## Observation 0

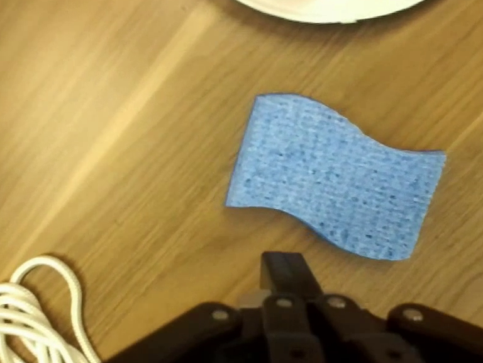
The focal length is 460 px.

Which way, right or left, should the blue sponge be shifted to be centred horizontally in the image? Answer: left
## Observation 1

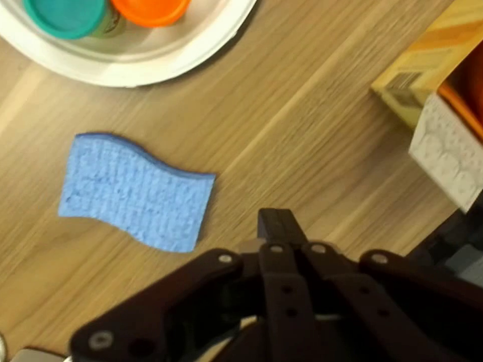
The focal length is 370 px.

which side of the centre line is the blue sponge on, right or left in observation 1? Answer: left
